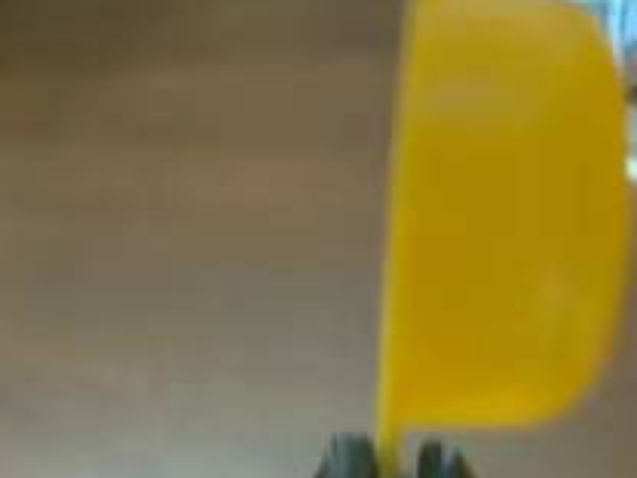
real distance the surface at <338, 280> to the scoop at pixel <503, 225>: 33.1 centimetres.
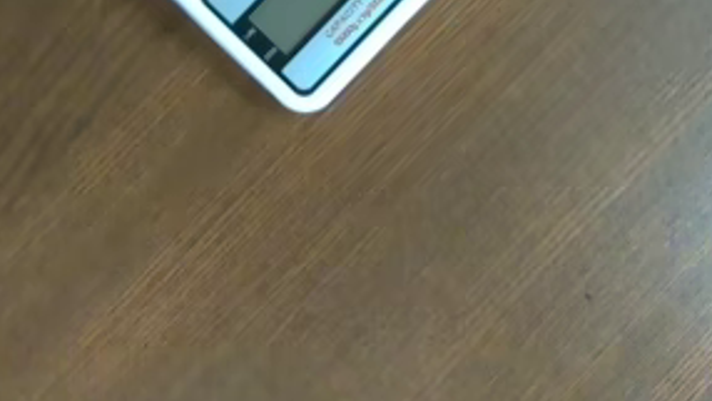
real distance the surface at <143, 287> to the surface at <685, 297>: 21.1 centimetres.
